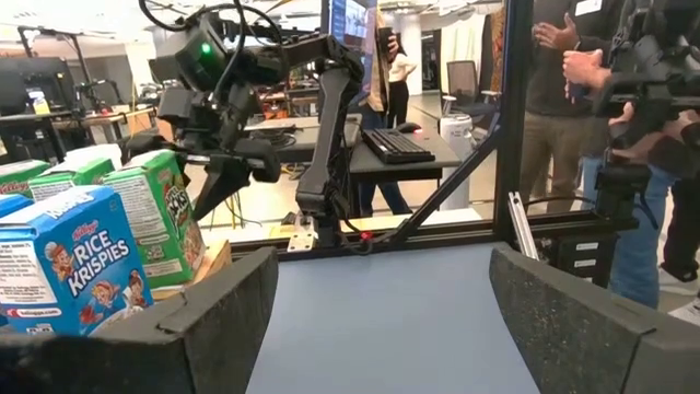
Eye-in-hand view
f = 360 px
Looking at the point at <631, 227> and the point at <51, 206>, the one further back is the point at <631, 227>.
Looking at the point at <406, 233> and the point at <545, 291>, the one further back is the point at <406, 233>.
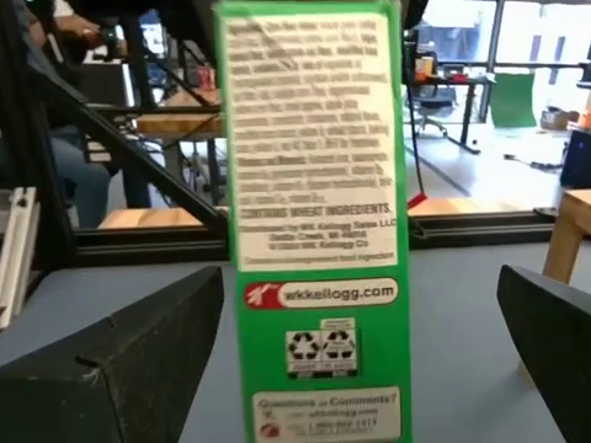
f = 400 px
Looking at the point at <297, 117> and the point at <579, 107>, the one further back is the point at <579, 107>.
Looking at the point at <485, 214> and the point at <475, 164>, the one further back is the point at <475, 164>.
